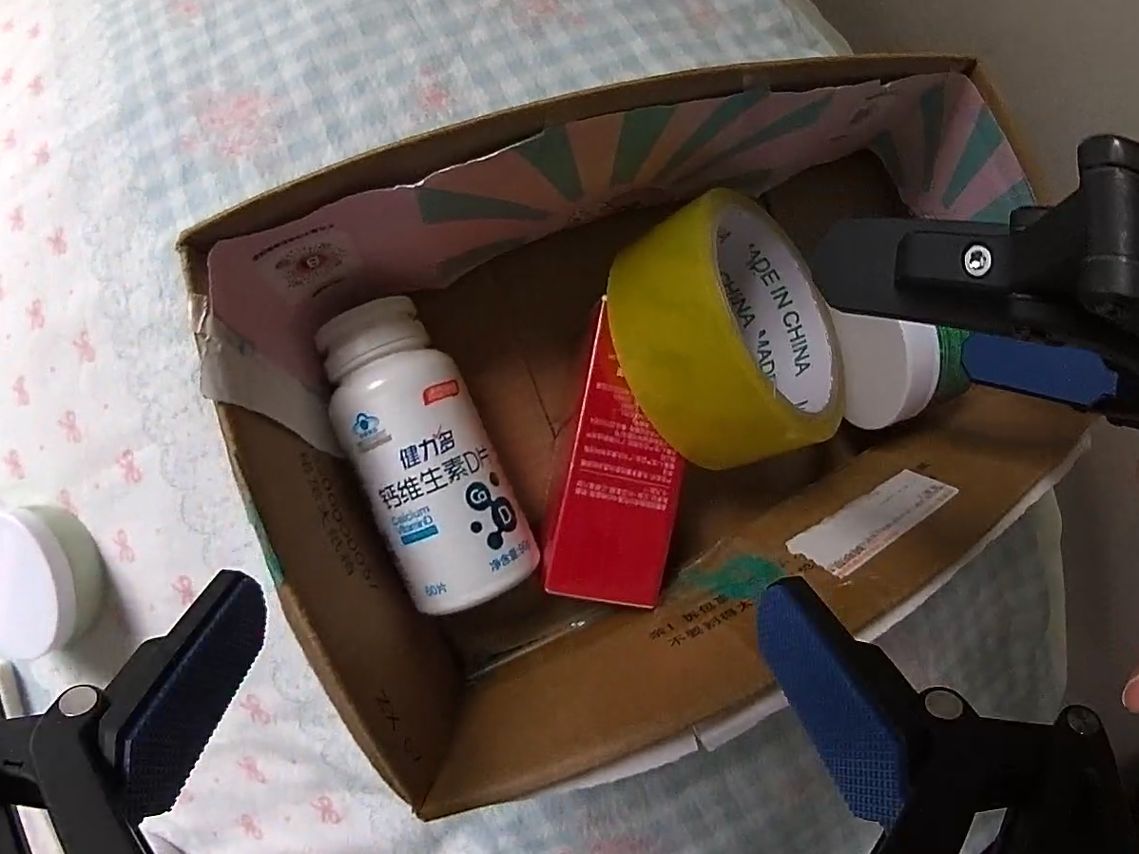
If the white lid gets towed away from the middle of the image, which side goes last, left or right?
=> left
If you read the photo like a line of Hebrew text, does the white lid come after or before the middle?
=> before
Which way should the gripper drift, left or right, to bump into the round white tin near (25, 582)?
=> left
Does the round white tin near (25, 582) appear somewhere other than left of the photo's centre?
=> no
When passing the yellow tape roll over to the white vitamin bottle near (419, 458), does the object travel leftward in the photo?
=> yes
